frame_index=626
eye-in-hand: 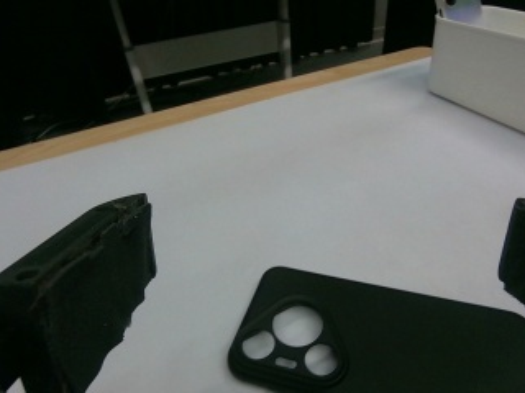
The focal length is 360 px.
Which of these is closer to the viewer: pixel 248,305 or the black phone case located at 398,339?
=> the black phone case located at 398,339
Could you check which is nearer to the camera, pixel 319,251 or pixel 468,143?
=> pixel 319,251
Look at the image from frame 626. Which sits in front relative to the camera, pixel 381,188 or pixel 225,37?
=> pixel 381,188
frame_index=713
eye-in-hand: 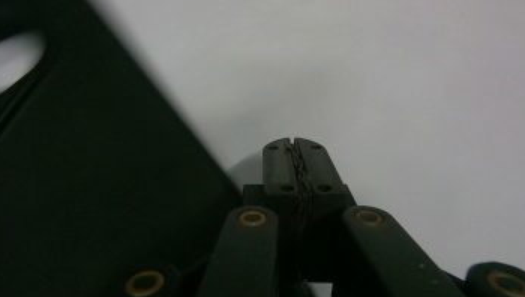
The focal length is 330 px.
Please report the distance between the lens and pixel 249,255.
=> around 2.4 inches
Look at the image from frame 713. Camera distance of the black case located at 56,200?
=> around 4.8 inches
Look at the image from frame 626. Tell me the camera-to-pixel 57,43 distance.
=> around 58.1 inches
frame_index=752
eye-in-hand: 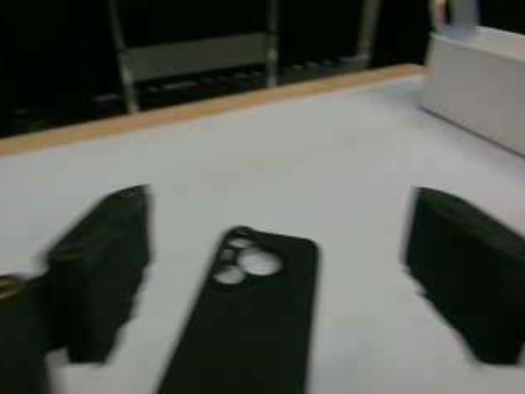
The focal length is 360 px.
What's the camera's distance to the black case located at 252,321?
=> around 8.4 inches
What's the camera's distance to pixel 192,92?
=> around 82.8 inches
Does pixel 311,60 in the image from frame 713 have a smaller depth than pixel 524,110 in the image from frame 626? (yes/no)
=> yes
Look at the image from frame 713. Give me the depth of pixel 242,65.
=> around 6.0 inches
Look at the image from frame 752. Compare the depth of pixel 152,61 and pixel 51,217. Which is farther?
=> pixel 152,61
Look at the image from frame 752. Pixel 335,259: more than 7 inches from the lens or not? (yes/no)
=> yes
